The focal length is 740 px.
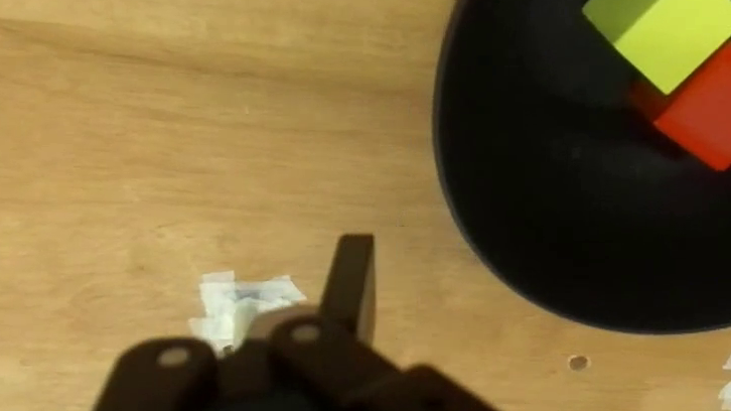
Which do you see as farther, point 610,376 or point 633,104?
point 610,376

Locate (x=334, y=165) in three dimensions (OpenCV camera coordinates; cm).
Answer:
(-1.1, -1.5, 28.4)

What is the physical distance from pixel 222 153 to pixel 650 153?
0.162 metres

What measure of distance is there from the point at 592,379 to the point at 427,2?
0.672 feet

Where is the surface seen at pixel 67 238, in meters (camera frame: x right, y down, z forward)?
(-0.115, 0.012, 0.300)

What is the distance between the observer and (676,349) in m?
0.342

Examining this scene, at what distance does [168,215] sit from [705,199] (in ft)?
0.673

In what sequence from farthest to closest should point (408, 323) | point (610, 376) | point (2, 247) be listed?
1. point (610, 376)
2. point (408, 323)
3. point (2, 247)

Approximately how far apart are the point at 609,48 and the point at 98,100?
0.595 feet

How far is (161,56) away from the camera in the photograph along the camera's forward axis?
0.258m

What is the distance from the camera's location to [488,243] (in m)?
0.230

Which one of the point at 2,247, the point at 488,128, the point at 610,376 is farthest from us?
the point at 610,376

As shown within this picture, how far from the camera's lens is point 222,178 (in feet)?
0.938

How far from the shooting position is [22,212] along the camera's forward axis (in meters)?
0.292

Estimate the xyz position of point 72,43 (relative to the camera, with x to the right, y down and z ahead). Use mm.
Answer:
(-97, -54, 255)

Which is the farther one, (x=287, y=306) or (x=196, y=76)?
(x=287, y=306)

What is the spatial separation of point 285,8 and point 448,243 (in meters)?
0.117

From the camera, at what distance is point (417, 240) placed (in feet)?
0.999

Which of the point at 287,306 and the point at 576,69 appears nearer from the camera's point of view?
the point at 576,69

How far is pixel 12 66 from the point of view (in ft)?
0.852

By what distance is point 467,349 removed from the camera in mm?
338

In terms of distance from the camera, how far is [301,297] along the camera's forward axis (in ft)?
1.050
